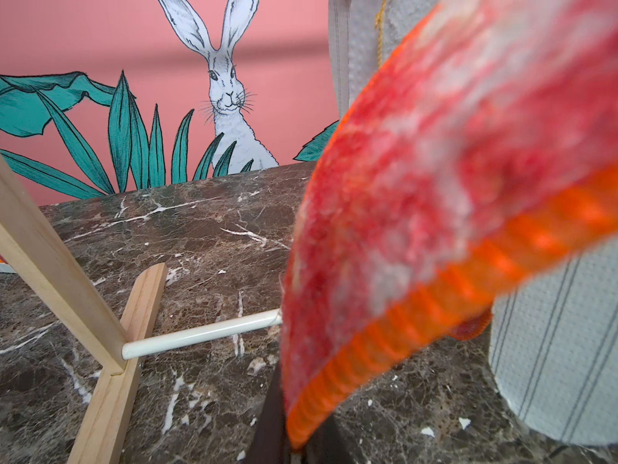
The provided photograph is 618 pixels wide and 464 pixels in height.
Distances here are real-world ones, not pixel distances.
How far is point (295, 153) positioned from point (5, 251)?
482 millimetres

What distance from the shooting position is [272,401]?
0.242 ft

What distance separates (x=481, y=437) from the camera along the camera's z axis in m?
0.191

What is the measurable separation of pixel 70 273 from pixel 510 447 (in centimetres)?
32.0

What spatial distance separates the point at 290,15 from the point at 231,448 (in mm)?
547

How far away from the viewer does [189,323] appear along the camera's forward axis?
26.5 cm

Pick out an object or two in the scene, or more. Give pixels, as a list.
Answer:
- mottled red insole (432,202)

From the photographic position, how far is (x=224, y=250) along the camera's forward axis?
345 mm

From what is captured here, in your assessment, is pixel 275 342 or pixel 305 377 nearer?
pixel 305 377

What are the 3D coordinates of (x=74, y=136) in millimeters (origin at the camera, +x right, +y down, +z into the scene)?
(-416, -159, 434)

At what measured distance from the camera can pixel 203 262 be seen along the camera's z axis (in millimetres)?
330

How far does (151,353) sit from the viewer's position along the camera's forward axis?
0.743 feet

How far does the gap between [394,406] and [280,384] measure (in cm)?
16.8

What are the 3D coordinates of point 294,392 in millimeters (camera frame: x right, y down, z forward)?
(-4, 38, 67)

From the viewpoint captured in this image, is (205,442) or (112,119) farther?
(112,119)

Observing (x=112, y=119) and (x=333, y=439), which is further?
(x=112, y=119)

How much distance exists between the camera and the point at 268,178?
492 millimetres

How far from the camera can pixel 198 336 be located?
231 millimetres
